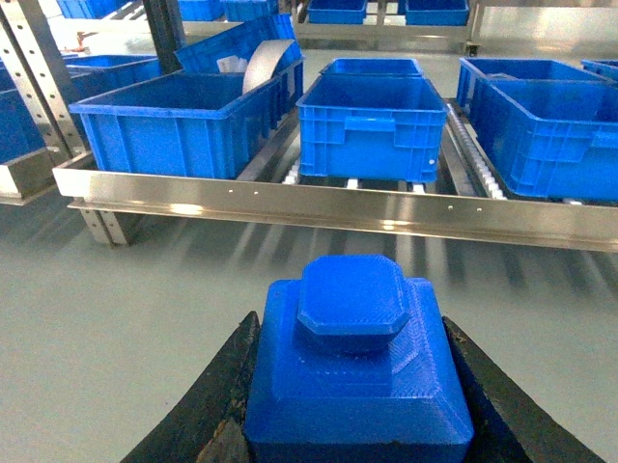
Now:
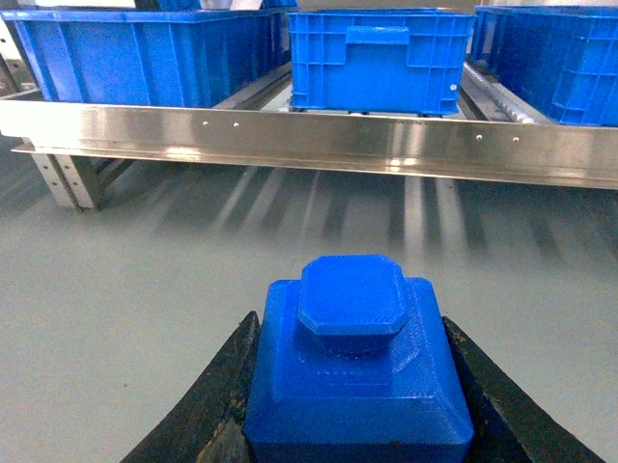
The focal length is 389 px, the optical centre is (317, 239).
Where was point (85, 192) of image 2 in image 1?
[120, 232]
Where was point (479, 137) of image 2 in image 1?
[450, 207]
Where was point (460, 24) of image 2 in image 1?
[435, 117]
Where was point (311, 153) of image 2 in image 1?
[317, 216]
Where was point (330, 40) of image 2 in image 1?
[332, 126]
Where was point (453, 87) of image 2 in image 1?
[431, 161]
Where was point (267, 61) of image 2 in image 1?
[277, 117]
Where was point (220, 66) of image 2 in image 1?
[241, 139]
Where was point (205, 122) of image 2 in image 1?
[230, 190]
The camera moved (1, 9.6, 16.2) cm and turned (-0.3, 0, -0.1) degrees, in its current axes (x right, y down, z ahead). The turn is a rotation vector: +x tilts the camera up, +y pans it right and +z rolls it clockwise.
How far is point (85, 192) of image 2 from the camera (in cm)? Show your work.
Same point in image 1: (120, 232)
Lens distortion: small
Without the rotation = (120, 232) rotated by (0.3, 0, 0.1) degrees = (120, 230)
Shift in y = 230 - 192 = 38 px
Pixels from centre = 230 - 239 = -9 px
Depth = (focal length × move down - pixels from centre × move ahead) / shift = (389 × 9.6 - (-9) × 16.2) / 38 = (3734.4 - (-145.8)) / 38 = 3880.2 / 38 = 102.1 cm
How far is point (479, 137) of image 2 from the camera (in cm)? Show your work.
Same point in image 1: (450, 207)
Lens distortion: small
Without the rotation = (450, 207) rotated by (0.3, 0, 0.1) degrees = (450, 205)
Shift in y = 205 - 137 = 68 px
Pixels from centre = 205 - 239 = -34 px
Depth = (focal length × move down - pixels from centre × move ahead) / shift = (389 × 9.6 - (-34) × 16.2) / 68 = (3734.4 - (-550.8)) / 68 = 4285.2 / 68 = 63.0 cm
